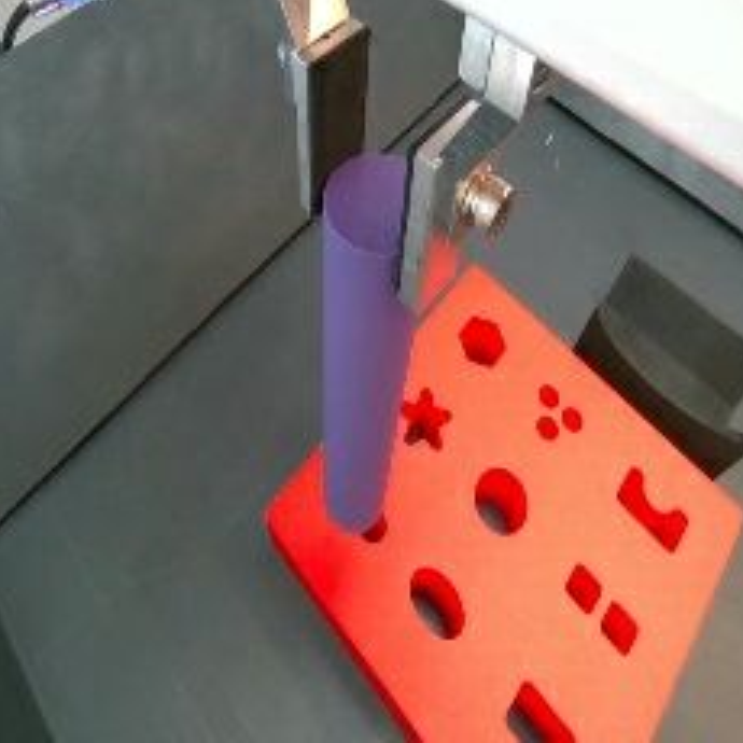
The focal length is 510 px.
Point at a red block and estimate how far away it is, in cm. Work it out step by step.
Location: (583, 644)
Edges: (385, 696), (640, 417)
Apparent span = √((640 - 385)² + (696 - 417)²) = 378 px
True span ≈ 23.3 cm
Distance from the camera = focal length · true span / apparent span = 510 · 23.3 / 378 = 31.4 cm
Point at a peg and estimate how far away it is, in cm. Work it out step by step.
Location: (363, 353)
Edges: (324, 342), (408, 342)
Apparent span = 408 - 324 = 84 px
True span ≈ 3.1 cm
Distance from the camera = focal length · true span / apparent span = 510 · 3.1 / 84 = 18.8 cm
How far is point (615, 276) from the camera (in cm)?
48.2
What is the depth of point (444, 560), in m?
0.323
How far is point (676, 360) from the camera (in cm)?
43.4
